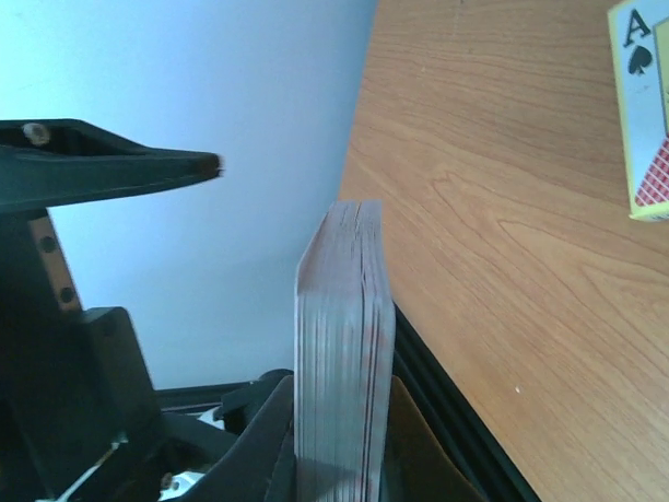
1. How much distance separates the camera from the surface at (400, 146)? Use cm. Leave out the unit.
39.1
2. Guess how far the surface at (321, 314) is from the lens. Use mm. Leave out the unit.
63
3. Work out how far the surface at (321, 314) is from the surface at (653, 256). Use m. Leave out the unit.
0.181
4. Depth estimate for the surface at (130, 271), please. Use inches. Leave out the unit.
22.0
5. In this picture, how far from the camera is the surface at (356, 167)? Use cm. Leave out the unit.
48.7
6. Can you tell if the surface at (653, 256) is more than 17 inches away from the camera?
No.
